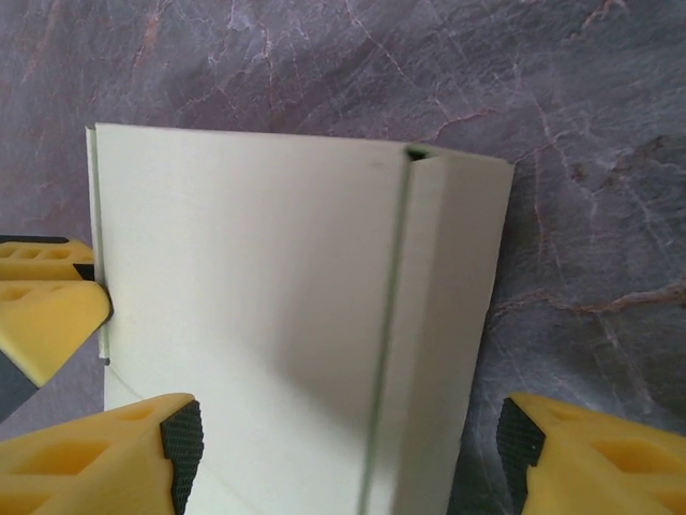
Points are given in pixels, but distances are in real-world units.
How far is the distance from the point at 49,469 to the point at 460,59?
0.411 ft

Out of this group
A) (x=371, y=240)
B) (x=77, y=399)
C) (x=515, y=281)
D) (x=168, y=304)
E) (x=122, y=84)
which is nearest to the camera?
(x=371, y=240)

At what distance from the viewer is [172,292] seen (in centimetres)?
13.7

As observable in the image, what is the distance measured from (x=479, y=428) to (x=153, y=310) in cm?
11.4

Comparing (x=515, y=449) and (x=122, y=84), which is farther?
(x=122, y=84)

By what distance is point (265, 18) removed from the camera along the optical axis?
15.3 centimetres

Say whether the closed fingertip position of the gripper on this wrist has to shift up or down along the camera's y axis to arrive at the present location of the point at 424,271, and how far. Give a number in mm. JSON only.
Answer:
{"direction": "up", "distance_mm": 32}

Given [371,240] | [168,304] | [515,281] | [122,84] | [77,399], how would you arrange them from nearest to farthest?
[371,240] → [515,281] → [168,304] → [122,84] → [77,399]

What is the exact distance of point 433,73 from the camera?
0.382 ft

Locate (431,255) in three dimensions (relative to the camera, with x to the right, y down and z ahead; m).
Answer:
(0.016, 0.000, 0.080)

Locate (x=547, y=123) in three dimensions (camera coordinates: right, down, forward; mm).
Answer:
(48, -31, 101)

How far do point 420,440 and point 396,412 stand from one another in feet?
0.045

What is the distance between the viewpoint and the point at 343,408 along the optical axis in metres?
0.095

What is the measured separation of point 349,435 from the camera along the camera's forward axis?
0.095 meters

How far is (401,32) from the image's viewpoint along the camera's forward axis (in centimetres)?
12.1

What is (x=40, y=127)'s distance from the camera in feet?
0.987

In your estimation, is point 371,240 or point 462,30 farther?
point 462,30

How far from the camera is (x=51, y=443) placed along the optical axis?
0.068m

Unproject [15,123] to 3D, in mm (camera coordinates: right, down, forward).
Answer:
(-264, -103, 330)

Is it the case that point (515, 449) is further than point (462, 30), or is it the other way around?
point (462, 30)

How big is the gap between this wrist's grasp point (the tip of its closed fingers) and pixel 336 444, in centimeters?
1.1

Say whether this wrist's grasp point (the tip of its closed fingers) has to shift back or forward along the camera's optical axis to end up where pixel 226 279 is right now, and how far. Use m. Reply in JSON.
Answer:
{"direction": "forward", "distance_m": 0.023}

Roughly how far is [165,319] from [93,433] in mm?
75

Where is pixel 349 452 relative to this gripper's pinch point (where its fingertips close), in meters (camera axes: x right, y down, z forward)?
(0.000, 0.010, 0.002)

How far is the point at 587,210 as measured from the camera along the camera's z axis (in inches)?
3.84

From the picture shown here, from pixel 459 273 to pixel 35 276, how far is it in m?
0.176
